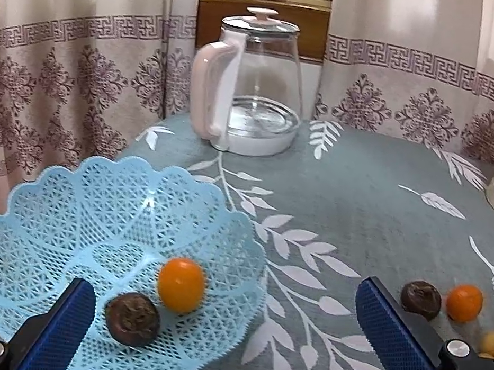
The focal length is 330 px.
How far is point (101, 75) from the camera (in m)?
0.650
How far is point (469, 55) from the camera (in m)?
0.464
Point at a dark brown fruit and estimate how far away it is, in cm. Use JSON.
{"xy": [133, 322], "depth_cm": 20.9}
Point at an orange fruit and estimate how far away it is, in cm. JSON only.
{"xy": [180, 277], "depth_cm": 23.0}
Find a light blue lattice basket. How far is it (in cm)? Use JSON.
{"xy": [107, 222], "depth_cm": 29.5}
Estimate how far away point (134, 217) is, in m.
0.304
